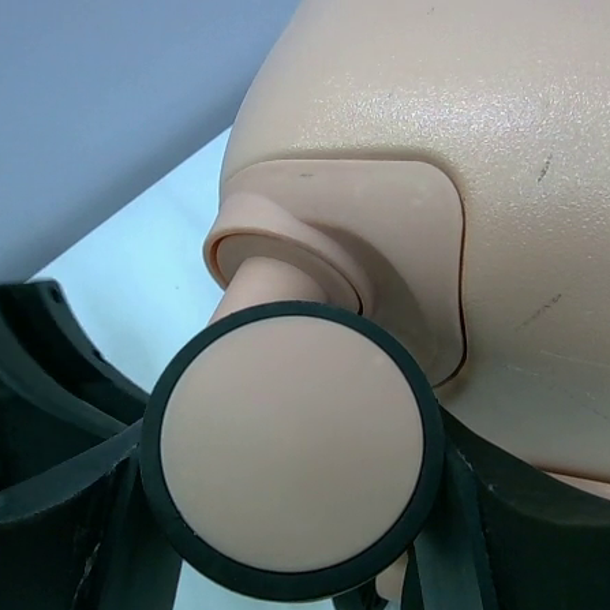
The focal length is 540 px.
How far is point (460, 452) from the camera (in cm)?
9.7
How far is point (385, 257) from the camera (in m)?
0.117
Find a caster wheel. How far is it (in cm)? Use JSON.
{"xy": [292, 456], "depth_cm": 9.1}
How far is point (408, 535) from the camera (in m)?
0.088
